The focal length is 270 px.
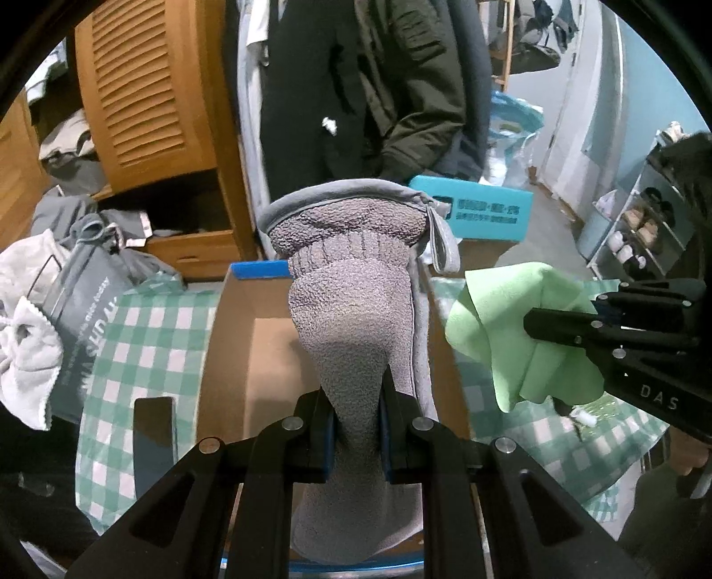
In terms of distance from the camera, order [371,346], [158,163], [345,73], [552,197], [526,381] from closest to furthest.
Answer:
[371,346]
[526,381]
[345,73]
[158,163]
[552,197]

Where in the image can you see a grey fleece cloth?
(356, 303)

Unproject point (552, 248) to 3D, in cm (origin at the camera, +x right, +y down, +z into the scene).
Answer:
(102.2, -26.8, 111.7)

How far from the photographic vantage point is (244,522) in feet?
0.129

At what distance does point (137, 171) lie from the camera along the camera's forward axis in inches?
19.65

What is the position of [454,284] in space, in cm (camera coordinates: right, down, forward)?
(15.7, -2.4, 40.9)

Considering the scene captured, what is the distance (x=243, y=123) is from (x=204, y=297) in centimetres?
40.1

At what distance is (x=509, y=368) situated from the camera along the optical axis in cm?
15.1

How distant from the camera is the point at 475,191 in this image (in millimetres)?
521

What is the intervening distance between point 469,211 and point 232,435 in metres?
0.597

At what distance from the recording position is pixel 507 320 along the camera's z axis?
0.483ft

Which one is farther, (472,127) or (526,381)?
(472,127)

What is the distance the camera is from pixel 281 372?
0.330m

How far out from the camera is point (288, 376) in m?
0.328

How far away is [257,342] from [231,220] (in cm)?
49.5

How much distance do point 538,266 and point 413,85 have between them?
1.600 feet

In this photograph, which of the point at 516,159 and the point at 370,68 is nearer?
the point at 370,68

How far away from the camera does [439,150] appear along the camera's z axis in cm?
47.3
